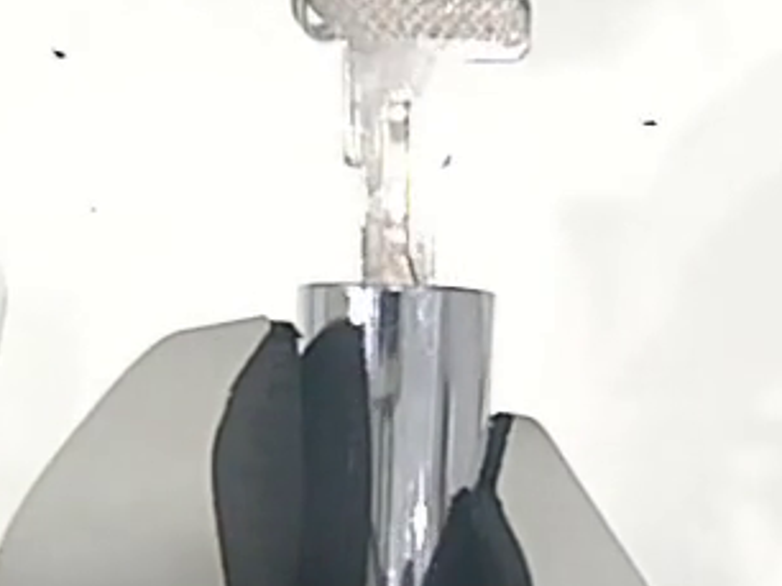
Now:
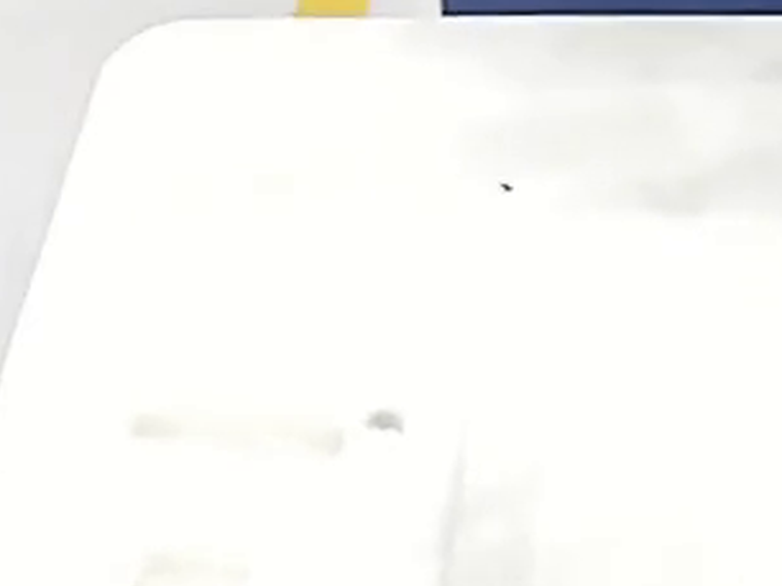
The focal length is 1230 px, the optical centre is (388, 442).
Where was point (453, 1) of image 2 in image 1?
out of view
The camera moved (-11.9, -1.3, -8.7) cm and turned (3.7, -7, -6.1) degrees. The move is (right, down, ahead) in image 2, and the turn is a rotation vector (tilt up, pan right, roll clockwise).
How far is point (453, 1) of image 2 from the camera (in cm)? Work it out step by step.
Match in image 1: out of view, so can't triangulate
Depth by eye: about 80.1 cm
